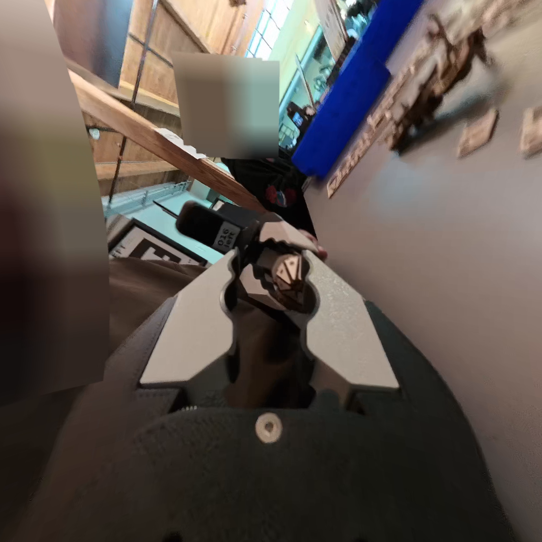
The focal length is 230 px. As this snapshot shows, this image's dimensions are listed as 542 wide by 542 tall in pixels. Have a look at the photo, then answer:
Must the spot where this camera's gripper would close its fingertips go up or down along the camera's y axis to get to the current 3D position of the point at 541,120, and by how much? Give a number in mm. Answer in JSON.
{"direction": "up", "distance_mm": 72}

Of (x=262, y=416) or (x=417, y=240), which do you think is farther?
(x=417, y=240)

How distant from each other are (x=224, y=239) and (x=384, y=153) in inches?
10.29

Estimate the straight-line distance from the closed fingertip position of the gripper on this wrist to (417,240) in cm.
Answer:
11.7

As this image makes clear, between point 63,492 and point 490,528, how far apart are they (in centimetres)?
7.9

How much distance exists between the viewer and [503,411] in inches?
3.43

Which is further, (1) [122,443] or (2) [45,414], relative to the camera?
(2) [45,414]

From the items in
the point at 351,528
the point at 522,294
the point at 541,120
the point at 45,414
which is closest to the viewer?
the point at 351,528

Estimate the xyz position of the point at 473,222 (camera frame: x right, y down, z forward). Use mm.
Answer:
(125, -30, 141)

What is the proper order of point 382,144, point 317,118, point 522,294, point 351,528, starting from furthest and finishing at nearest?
point 317,118, point 382,144, point 522,294, point 351,528

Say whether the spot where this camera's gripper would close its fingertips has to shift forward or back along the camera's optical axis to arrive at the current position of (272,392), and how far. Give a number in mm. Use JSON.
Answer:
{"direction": "forward", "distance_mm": 74}

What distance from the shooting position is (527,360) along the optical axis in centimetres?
8.8

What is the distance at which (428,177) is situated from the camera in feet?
0.67

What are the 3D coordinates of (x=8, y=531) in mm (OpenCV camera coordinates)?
(-161, 161, 140)

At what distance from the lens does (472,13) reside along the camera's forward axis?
0.944 ft

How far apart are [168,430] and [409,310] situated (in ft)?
0.50

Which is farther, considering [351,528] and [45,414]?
[45,414]

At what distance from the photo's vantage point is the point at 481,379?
0.10 m

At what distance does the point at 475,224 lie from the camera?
138mm

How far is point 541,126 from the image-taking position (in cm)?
12.8

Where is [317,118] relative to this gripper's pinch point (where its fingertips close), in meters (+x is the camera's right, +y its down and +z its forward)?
(0.117, -0.369, 0.419)

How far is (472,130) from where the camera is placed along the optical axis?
178 millimetres

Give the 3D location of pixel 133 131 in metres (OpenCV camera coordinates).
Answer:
(-1.133, -1.144, 1.868)

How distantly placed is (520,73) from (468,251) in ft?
0.49

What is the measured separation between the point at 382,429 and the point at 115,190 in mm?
5414

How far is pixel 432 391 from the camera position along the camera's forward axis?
0.06 m

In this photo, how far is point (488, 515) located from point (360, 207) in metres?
0.31
